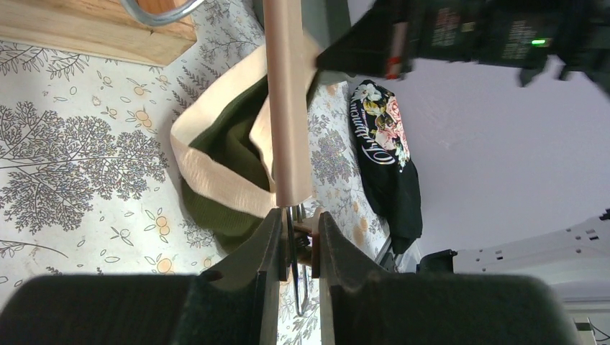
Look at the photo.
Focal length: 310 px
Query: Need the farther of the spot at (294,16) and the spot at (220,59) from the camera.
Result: the spot at (220,59)
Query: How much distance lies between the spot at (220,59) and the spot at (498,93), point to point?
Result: around 59.4 centimetres
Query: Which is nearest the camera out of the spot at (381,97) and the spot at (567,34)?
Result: the spot at (567,34)
